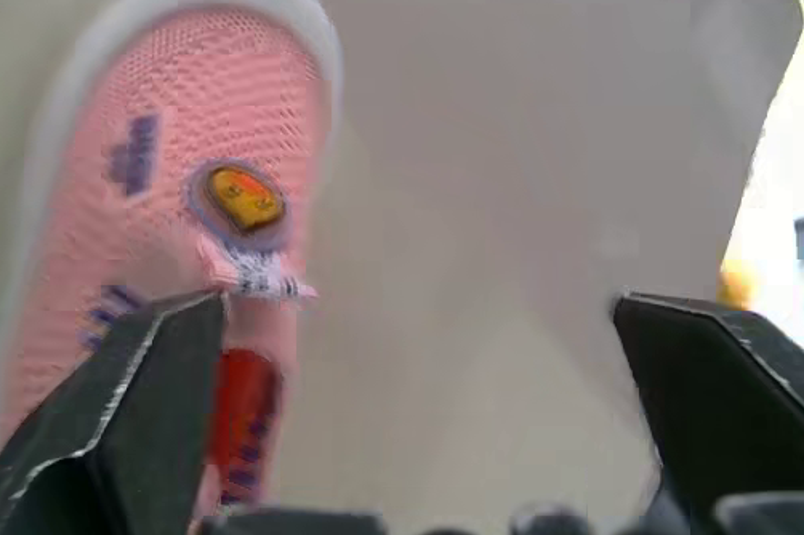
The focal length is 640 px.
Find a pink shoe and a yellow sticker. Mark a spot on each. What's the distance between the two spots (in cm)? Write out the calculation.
Pink shoe: pixel (181, 133), depth ≈ 14.9 cm
Yellow sticker: pixel (252, 205), depth ≈ 15.4 cm
Difference in the image plane ≈ 2.3 cm
Depth difference = 15.4 - 14.9 = 0.5 cm
Straight-line distance = √(difference in the image plane² + depth difference²) = √(2.3² + 0.5²) = 2.4 cm
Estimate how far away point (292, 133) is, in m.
0.171
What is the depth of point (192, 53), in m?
0.158
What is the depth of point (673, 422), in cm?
8.8
